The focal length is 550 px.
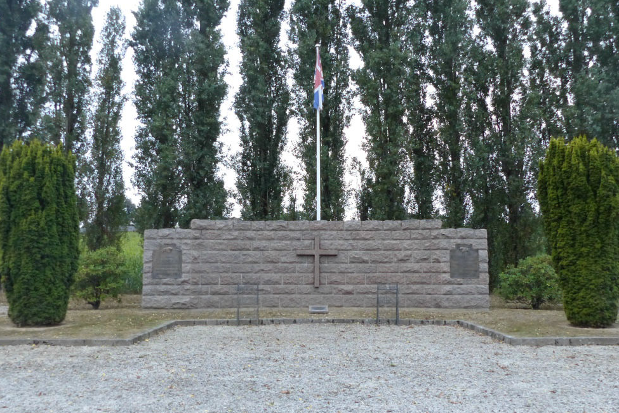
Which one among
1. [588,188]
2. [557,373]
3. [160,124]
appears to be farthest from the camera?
[160,124]

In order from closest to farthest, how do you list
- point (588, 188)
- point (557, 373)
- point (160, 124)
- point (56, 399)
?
point (56, 399), point (557, 373), point (588, 188), point (160, 124)

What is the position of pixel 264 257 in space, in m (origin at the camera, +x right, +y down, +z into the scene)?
(-1.04, 1.18, 12.64)

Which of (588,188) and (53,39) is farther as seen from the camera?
(53,39)

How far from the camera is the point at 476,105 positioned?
17.6 meters

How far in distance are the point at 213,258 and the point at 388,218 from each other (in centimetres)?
684

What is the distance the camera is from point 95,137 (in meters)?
18.0

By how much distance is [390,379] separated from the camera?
18.5ft

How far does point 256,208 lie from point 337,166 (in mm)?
3097

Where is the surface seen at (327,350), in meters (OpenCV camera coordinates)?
(0.25, 1.93, 7.37)

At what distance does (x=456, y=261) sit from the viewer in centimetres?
1243

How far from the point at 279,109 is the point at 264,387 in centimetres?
1425

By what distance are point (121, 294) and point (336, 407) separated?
1234 cm

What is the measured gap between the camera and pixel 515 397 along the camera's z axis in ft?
16.1

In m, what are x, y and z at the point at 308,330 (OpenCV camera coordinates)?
(-0.01, 2.12, 9.36)

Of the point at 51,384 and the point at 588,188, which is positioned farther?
the point at 588,188

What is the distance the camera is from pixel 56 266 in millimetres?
9129

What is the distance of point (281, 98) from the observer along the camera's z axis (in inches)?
739

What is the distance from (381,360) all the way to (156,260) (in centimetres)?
722

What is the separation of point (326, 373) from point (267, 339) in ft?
8.84

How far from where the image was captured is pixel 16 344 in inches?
306

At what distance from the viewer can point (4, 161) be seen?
30.4 feet

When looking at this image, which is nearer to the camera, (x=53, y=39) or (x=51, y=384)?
(x=51, y=384)
